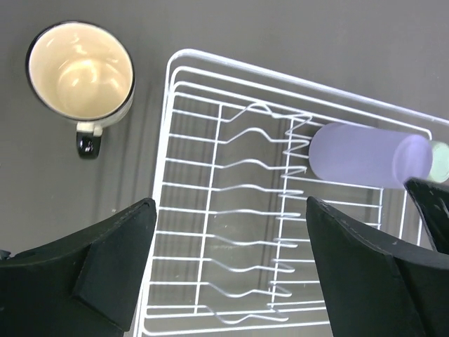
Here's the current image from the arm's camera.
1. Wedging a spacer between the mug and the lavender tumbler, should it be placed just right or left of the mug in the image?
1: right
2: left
1: right
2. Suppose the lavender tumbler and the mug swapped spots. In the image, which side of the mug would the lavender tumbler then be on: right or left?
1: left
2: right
1: left
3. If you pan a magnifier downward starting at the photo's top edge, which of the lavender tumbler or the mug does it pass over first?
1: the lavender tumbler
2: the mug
2: the mug
